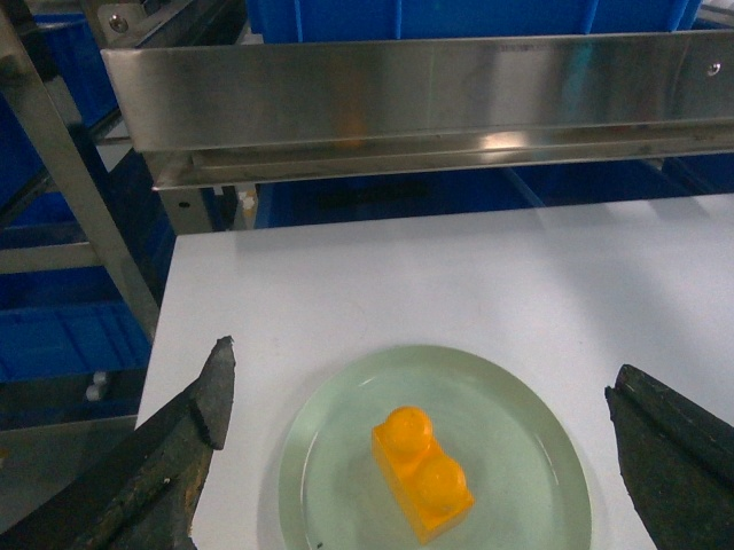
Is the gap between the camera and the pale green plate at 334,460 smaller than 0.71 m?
yes

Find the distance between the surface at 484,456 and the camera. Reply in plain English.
It's 0.292 m away.

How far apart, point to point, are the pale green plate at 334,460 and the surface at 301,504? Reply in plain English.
About 0.032 m, straight-line.

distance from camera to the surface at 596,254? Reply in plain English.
Approximately 0.426 m.

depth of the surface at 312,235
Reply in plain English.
The surface at 312,235 sits about 0.433 m away.

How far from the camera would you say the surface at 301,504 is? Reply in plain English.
0.268 m, roughly.

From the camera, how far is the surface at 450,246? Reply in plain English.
It's about 0.427 m away.

